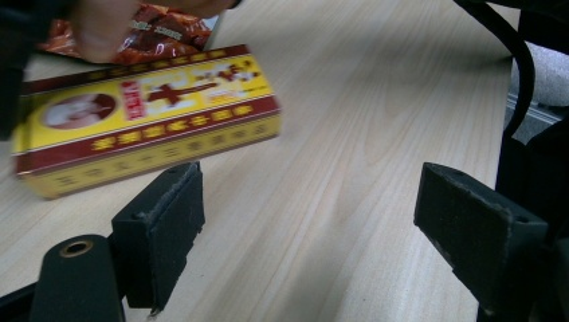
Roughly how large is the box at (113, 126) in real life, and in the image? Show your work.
Real size: about 12.4 cm
Opposite edges: (12, 145), (274, 97)
Size in the image = sqrt((274 - 12)^2 + (145 - 97)^2) = 266 px
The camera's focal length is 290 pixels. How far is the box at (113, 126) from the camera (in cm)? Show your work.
Depth = focal length * real size / size in the image = 290 * 12.4 / 266 = 13.5 cm
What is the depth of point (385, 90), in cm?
20.1
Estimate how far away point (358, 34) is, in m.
0.235
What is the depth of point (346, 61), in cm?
21.5
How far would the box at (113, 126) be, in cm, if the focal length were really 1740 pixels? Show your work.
Depth = focal length * real size / size in the image = 1740 * 12.4 / 266 = 81.1 cm
